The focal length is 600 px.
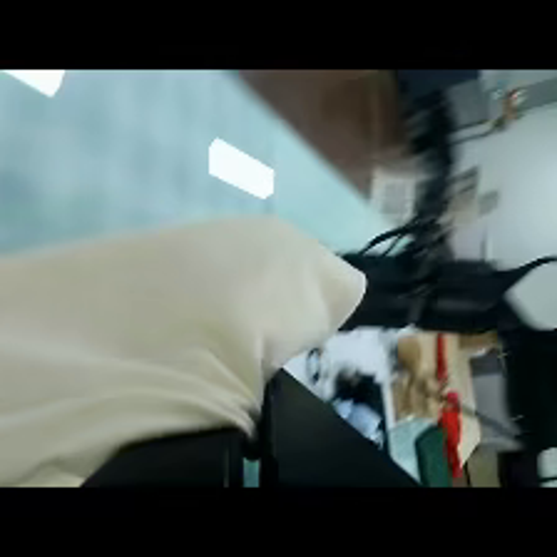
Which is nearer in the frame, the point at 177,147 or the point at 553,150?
the point at 177,147

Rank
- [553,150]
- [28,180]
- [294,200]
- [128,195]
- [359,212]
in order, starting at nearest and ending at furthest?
[28,180]
[128,195]
[294,200]
[359,212]
[553,150]

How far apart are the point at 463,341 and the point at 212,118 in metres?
2.262

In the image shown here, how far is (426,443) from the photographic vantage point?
169.0cm

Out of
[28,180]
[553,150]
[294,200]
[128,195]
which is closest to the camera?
[28,180]

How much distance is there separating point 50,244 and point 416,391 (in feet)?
4.105

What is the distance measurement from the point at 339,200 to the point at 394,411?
556 millimetres

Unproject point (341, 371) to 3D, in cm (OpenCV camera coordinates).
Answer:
(16.3, 16.6, 117.9)

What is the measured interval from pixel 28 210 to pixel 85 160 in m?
0.085

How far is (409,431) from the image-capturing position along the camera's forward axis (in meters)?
1.567

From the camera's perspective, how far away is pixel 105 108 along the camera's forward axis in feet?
1.859

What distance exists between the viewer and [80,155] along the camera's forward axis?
1.769ft

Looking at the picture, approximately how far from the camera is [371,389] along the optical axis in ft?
3.935

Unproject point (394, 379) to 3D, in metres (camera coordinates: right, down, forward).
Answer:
(0.342, 0.231, 1.513)

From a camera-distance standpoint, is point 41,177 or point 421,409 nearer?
point 41,177

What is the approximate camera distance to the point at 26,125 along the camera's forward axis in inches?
18.83

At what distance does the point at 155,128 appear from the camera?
0.644 meters

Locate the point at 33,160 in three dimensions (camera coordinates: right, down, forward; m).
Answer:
(-0.184, -0.104, 0.488)

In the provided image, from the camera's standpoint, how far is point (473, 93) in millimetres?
5344

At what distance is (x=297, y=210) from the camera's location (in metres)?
1.030

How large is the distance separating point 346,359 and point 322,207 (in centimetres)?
31.1

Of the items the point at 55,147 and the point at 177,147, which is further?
the point at 177,147

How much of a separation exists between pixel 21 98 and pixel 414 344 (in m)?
1.311
